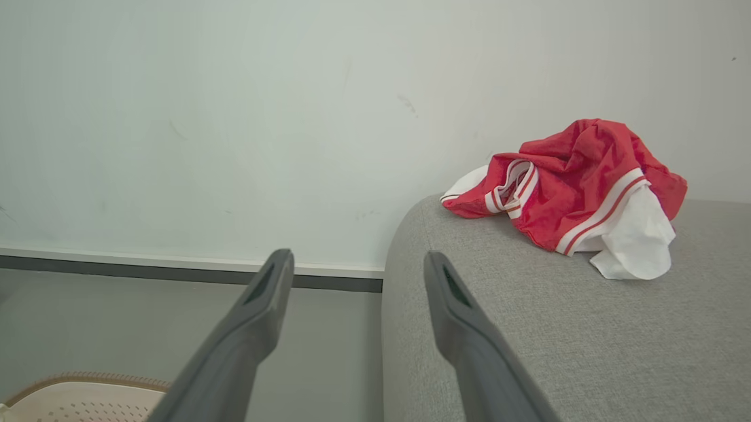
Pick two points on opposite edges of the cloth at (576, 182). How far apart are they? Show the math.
Real size: about 13.3 cm
Edges: (548, 249), (602, 120)
Apparent size = sqrt((602 - 548)^2 + (249 - 120)^2) = 140 px
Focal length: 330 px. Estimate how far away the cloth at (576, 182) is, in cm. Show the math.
Distance = focal length * real size / apparent size = 330 * 13.3 / 140 = 31.4 cm
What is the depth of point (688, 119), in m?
0.56
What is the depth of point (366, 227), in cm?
70.8
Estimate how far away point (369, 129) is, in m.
0.60
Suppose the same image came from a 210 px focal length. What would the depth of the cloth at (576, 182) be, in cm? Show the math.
Distance = focal length * real size / apparent size = 210 * 13.3 / 140 = 19.9 cm
